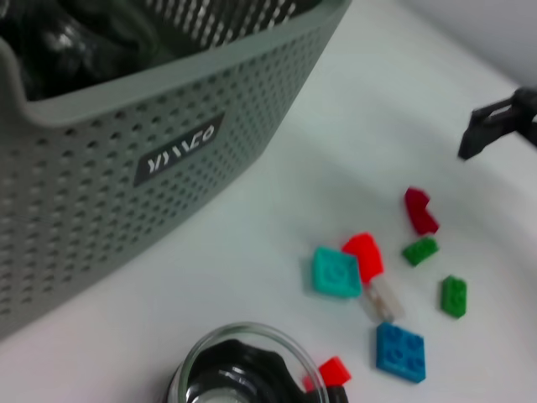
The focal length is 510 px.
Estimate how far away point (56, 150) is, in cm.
16.9
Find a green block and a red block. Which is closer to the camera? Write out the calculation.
Green block: at (425, 247), depth ≈ 41.4 cm
Red block: at (362, 247), depth ≈ 37.5 cm
Comparison: 37.5 < 41.4
Answer: red block
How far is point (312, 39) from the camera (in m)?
0.295
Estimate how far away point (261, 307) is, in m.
0.330
